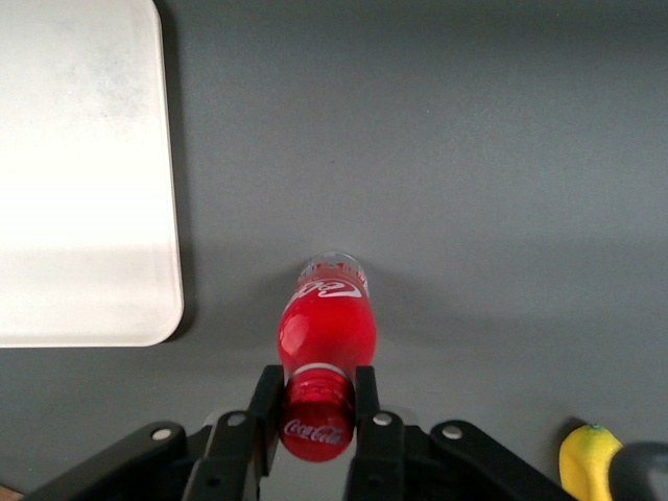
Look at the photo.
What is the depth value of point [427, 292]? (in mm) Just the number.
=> 316
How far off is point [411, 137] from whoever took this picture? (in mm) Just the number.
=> 295
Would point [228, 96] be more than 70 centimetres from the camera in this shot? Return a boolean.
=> false
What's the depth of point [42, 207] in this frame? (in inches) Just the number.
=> 11.9
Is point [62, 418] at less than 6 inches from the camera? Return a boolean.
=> false
